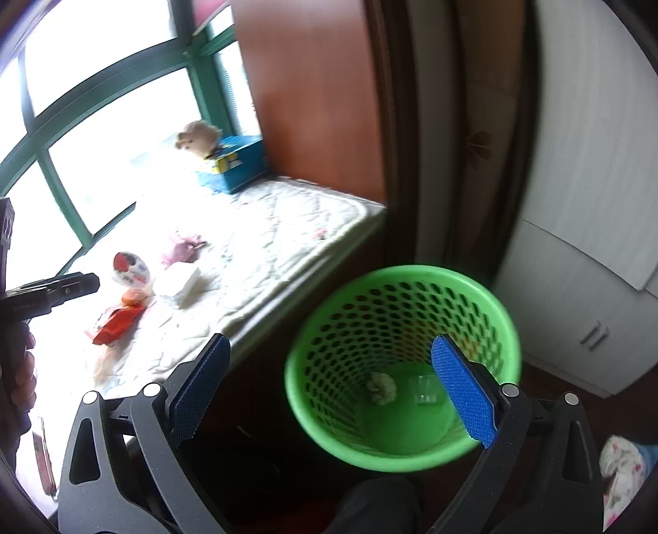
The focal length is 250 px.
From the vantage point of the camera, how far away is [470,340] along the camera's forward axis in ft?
1.058

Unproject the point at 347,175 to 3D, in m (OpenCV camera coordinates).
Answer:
(0.027, -0.145, 0.392)

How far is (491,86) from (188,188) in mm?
811

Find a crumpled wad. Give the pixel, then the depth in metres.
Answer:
(381, 388), 0.437 metres

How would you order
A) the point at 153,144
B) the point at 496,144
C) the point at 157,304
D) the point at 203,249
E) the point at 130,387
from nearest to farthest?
the point at 130,387, the point at 157,304, the point at 203,249, the point at 496,144, the point at 153,144

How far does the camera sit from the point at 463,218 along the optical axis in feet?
2.104

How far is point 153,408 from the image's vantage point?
0.177 feet

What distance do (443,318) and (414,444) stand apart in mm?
235

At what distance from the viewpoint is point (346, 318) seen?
37.2cm

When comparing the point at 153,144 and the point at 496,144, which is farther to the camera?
the point at 153,144

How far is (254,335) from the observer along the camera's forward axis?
0.897 feet

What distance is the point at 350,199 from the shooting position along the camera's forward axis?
1.312ft

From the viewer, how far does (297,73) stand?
12.17 inches

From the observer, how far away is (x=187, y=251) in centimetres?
36.6

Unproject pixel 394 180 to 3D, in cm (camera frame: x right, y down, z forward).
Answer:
(9.3, -12.5, 35.0)

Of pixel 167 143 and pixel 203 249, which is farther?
pixel 167 143

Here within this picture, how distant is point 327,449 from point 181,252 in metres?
0.353

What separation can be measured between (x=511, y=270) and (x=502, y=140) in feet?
1.012

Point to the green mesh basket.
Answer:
(403, 362)
